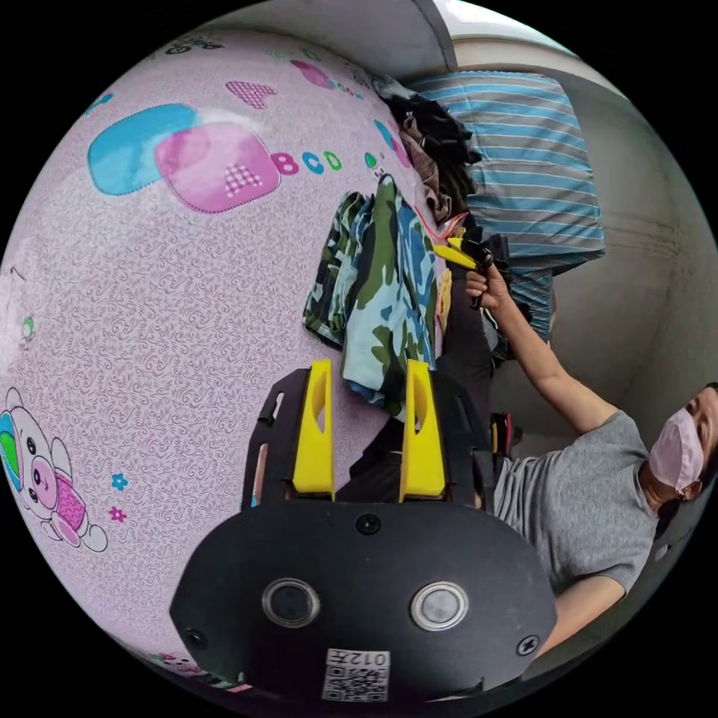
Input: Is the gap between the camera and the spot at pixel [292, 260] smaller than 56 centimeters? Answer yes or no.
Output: Yes
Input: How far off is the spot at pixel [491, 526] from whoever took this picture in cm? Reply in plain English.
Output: Estimated at 4.2 centimeters.
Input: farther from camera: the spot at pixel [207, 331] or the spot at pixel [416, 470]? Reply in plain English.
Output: My answer is the spot at pixel [207, 331].
